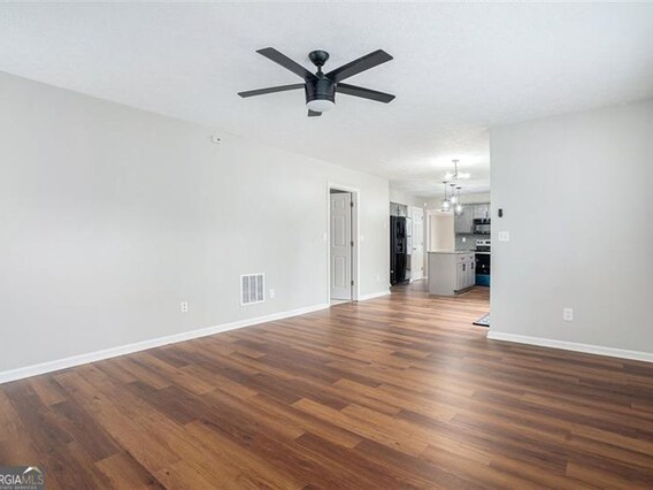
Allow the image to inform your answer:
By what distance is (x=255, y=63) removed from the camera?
2.72m

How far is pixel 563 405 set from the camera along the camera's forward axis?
2387 mm

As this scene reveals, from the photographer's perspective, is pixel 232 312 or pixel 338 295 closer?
pixel 232 312

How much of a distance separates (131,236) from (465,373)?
3443mm

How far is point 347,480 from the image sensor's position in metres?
1.69

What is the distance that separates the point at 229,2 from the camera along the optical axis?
204 centimetres

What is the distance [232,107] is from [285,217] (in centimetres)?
202

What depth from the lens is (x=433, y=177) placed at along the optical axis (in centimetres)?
724

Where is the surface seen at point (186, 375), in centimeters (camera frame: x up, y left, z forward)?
(-109, 117, 306)

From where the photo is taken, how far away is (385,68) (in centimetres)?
273

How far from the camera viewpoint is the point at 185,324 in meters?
4.19

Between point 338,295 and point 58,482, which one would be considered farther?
point 338,295

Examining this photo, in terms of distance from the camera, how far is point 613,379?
2.82 m

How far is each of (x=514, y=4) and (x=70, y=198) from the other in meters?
3.74

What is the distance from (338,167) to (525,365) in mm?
4306

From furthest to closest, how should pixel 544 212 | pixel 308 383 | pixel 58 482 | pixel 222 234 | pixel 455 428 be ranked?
pixel 222 234, pixel 544 212, pixel 308 383, pixel 455 428, pixel 58 482

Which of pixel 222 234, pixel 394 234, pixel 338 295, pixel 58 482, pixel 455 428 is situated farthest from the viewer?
pixel 394 234

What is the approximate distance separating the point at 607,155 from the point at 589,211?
1.82 ft

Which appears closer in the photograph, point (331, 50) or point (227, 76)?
point (331, 50)

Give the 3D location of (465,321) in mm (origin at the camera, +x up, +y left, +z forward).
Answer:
(-1066, -1939, 4925)

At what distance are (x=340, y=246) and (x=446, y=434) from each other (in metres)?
5.01

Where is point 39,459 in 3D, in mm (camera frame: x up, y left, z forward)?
(-1115, 1488, 1932)

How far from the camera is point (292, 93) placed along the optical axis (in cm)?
330
